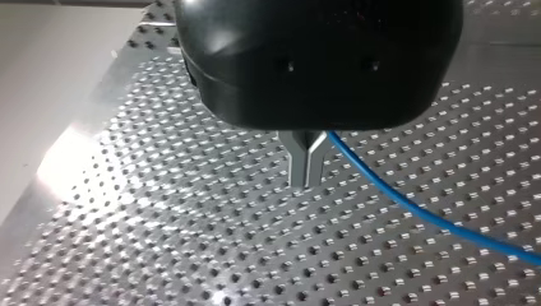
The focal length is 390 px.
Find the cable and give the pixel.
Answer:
(414,208)

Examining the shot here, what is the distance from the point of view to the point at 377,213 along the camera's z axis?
0.343 m

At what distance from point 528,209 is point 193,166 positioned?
311 millimetres

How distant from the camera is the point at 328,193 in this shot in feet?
1.203

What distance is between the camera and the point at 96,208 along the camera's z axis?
15.83 inches

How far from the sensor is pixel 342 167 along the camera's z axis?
37.6 cm

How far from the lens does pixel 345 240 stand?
1.098 ft

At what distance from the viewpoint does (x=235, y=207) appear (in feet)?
1.223

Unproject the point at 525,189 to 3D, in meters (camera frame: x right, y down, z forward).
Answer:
(0.213, 0.021, 0.331)

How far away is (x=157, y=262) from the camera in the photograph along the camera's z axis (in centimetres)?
35.6

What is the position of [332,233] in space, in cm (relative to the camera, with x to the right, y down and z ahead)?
(5.0, 6.0, 34.0)

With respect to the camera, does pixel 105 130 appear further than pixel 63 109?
No

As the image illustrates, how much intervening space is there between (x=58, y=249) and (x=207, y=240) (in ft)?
0.505

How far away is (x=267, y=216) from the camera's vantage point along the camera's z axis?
362 millimetres

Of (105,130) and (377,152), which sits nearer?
(377,152)

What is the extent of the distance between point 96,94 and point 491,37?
0.479 metres

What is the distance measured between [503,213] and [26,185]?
20.32 inches

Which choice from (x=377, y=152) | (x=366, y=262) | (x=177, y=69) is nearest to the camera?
(x=366, y=262)
